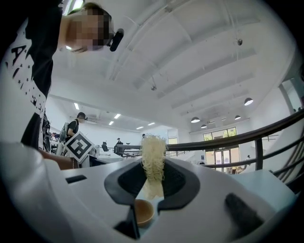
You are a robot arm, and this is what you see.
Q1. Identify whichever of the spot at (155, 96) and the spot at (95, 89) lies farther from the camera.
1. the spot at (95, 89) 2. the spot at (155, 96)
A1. 2

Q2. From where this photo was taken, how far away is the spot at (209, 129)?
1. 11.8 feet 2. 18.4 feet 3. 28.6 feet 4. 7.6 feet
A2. 2

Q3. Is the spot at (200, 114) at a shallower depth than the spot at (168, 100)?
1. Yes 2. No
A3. 2

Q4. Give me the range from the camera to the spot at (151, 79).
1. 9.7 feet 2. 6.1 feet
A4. 1

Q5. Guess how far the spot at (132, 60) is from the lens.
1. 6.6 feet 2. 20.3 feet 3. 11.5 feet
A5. 1

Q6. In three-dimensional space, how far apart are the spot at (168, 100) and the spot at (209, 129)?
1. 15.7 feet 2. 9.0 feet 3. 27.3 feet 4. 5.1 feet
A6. 1

